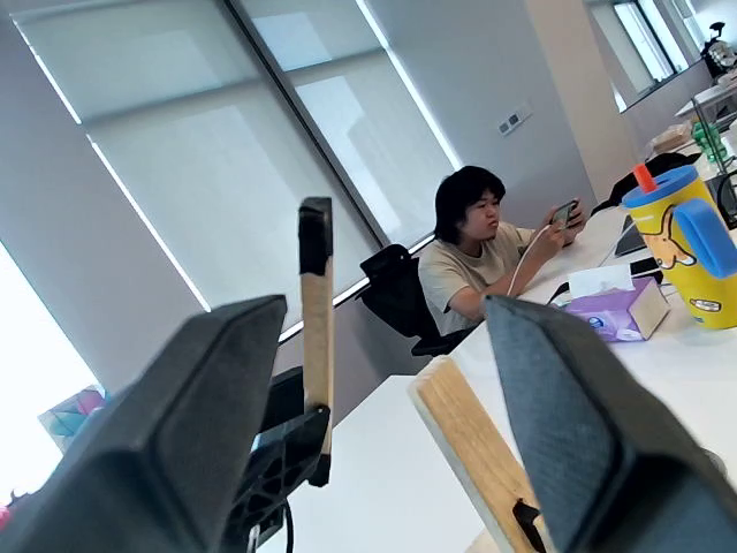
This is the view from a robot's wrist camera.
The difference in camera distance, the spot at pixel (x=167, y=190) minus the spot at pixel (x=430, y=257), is 21.4 in.
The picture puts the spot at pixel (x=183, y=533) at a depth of 2.4 in.
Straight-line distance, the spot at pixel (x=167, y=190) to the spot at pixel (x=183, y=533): 80.4 in.
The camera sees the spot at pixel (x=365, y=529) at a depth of 19.2 in.
